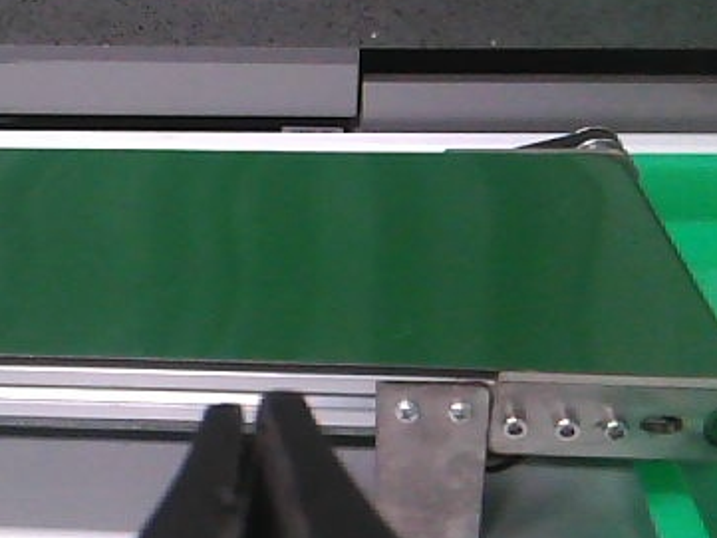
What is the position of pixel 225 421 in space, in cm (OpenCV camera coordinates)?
(-1.4, 1.7, 10.6)

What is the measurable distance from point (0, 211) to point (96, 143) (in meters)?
0.22

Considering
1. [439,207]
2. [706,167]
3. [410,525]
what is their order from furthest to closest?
1. [706,167]
2. [439,207]
3. [410,525]

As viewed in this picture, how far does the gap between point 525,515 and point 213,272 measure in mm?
133

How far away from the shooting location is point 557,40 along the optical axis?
22.03 inches

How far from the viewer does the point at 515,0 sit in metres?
0.55

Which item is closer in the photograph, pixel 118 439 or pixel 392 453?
pixel 392 453

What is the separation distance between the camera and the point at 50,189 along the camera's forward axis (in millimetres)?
386

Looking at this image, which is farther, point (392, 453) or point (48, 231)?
point (48, 231)

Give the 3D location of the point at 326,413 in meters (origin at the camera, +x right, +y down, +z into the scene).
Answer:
(-0.010, 0.044, 0.302)

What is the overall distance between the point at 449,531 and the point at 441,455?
1.26 inches

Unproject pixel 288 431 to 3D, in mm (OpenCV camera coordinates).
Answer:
(-7, 17, 104)

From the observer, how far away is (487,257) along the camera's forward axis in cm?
34.9

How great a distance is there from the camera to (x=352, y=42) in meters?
0.56

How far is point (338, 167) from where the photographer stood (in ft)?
1.33

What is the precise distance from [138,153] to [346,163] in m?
0.09

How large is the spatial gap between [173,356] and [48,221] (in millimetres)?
103

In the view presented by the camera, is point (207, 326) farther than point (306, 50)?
No

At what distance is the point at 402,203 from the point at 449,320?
0.08 m

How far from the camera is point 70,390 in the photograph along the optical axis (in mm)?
301

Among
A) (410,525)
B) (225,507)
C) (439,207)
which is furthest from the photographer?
(439,207)

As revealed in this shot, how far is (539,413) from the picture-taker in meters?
0.29

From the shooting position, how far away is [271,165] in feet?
1.33
